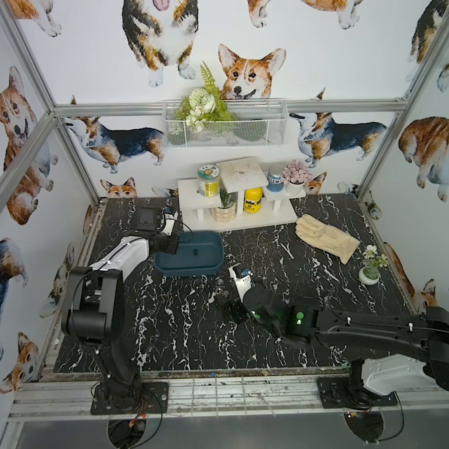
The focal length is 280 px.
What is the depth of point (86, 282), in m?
0.533
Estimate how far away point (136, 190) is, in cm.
124.9
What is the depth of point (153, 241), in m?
0.722
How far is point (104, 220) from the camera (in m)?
1.168
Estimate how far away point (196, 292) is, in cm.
95.6
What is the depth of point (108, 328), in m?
0.484
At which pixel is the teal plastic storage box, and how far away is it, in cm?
(202, 253), 105.4 cm
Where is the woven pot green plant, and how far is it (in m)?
(226, 213), 1.081 m
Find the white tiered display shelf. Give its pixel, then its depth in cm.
(244, 198), 109.8 cm
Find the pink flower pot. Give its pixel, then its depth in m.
(295, 176), 0.946 m
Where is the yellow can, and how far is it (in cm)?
(253, 196), 109.5 cm
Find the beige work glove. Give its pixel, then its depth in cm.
(335, 241), 108.4 cm
